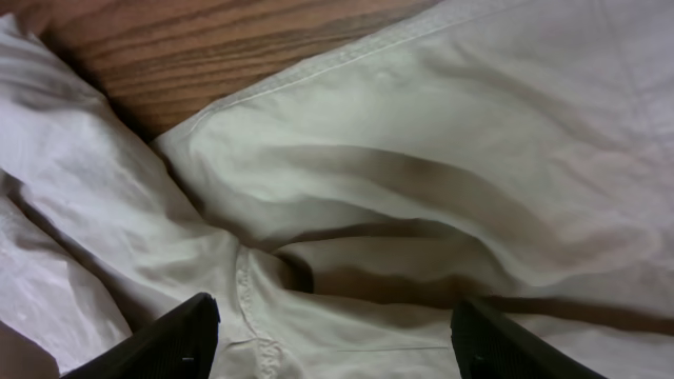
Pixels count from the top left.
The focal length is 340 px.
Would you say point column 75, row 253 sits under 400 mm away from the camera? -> Yes
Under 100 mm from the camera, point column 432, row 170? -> No
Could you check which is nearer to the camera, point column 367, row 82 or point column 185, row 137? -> Point column 367, row 82
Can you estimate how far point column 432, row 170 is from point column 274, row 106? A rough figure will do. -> About 105 mm
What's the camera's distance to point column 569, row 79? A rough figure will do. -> About 167 mm
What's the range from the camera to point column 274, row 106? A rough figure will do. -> About 217 mm
